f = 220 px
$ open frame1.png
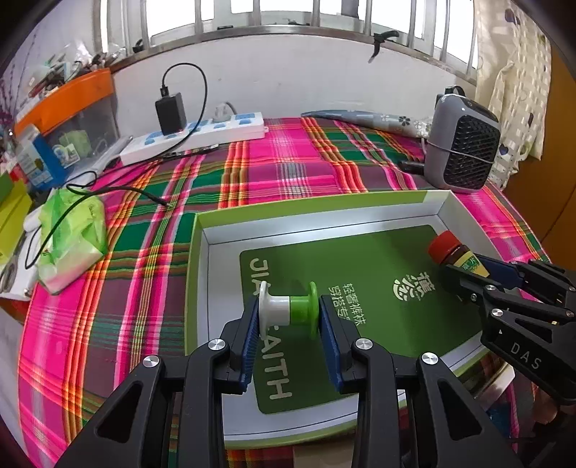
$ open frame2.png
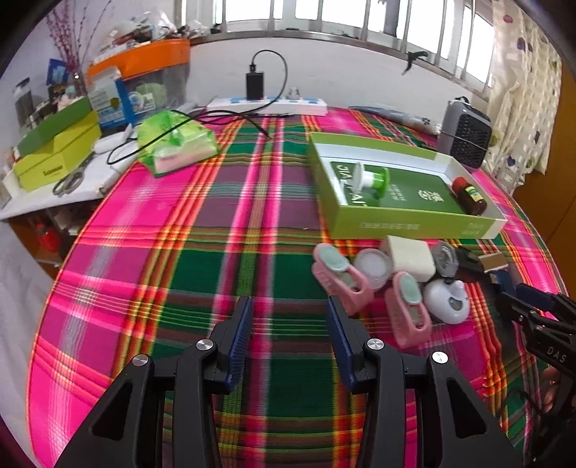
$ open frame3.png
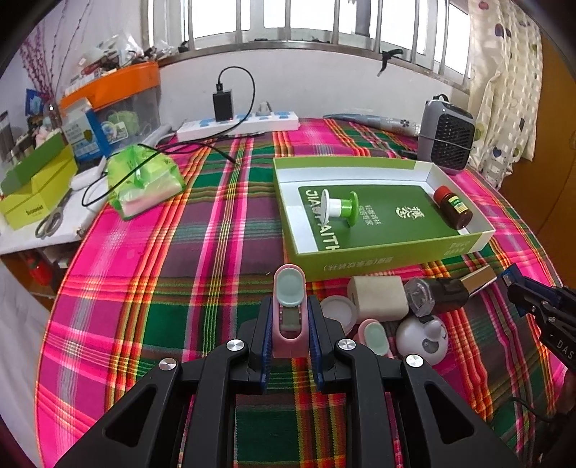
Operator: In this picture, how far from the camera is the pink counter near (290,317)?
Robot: about 104 mm
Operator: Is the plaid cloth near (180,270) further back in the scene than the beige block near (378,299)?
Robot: yes
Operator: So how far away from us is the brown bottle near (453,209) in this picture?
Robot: about 209 mm
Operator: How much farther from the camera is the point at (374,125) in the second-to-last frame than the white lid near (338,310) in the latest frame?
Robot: 274 mm
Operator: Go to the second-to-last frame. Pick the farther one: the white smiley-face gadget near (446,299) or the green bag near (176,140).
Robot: the green bag
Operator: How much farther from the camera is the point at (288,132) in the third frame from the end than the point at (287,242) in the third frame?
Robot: 154 mm
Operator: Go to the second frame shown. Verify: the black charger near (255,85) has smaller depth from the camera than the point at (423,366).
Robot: no
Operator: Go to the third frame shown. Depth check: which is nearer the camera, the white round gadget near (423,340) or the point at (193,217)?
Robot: the white round gadget near (423,340)
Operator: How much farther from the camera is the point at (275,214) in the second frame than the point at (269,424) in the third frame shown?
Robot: 94 mm
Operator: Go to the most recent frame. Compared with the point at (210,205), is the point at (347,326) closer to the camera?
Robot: yes
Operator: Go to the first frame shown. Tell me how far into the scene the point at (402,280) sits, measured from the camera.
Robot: about 152 mm
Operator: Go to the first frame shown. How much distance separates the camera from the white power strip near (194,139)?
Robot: about 293 mm
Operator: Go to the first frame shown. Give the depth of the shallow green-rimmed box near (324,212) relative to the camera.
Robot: about 171 mm
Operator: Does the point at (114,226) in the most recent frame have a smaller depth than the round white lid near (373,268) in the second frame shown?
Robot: no
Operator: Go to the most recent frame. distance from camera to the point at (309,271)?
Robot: about 157 mm
